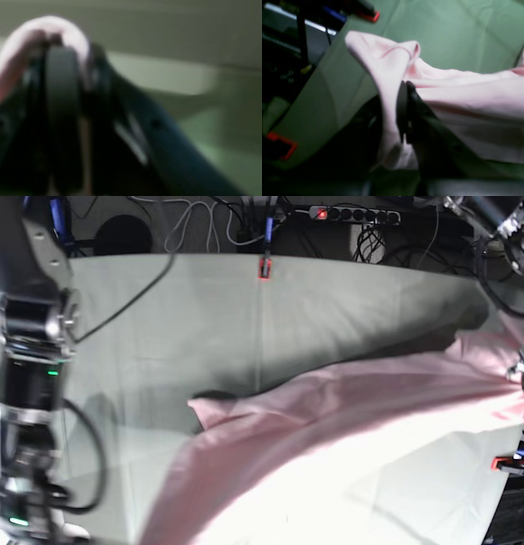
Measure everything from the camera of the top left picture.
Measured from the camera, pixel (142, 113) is 3 in away.
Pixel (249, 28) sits 18 in from the camera.
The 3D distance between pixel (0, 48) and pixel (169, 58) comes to 10 in.
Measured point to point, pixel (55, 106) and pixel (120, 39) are 17 in apart.
